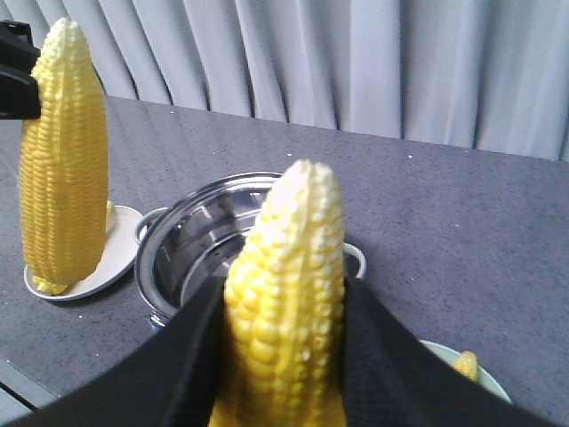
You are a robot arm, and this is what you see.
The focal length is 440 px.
farther from camera (the surface at (345, 297) vs the surface at (143, 276)): The surface at (143, 276)
the surface at (246, 34) depth estimate: 32.9 inches
spatial distance the surface at (246, 34) to the surface at (345, 297): 31.9 inches
distance camera to the surface at (540, 370): 17.3 inches
deeper object, the surface at (5, 322) vs the surface at (451, 314): The surface at (5, 322)
estimated 3D distance, the surface at (401, 27) to the surface at (451, 314): 18.9 inches
the surface at (401, 27) camera depth: 29.1 inches
the surface at (143, 276) → the surface at (540, 370) length: 16.3 inches
